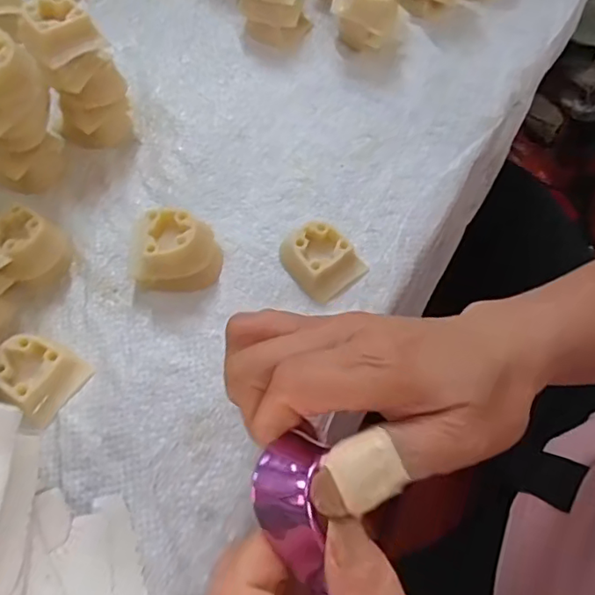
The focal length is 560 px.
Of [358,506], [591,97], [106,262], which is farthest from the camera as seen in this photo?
[591,97]

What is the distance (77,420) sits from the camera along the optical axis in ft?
0.908

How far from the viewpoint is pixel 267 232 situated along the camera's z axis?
33.7cm

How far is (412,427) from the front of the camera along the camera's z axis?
18.7 centimetres

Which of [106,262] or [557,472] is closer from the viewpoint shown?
[106,262]

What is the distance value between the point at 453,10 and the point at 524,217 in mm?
352

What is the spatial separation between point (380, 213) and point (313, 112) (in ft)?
0.303

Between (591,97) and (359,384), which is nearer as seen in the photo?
(359,384)

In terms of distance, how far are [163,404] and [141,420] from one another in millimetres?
13

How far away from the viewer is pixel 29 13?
30.6 cm

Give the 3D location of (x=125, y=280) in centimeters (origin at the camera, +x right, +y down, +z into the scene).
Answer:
(-9.8, -1.0, 31.4)

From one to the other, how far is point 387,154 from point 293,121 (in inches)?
2.67

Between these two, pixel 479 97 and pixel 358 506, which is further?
pixel 479 97

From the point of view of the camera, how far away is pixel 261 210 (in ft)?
1.131

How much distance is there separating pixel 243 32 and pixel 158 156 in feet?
0.415

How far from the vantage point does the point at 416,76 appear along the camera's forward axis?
1.320 feet

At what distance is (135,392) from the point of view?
0.285 meters

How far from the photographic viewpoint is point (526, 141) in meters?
1.250

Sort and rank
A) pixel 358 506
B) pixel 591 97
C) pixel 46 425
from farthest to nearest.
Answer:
1. pixel 591 97
2. pixel 46 425
3. pixel 358 506

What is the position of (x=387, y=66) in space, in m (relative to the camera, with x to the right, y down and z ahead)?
(0.065, -0.169, 0.409)

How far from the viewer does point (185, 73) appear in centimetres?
39.2

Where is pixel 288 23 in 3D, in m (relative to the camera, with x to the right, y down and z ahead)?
(-0.007, -0.197, 0.398)

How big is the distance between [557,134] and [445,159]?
105.1 cm
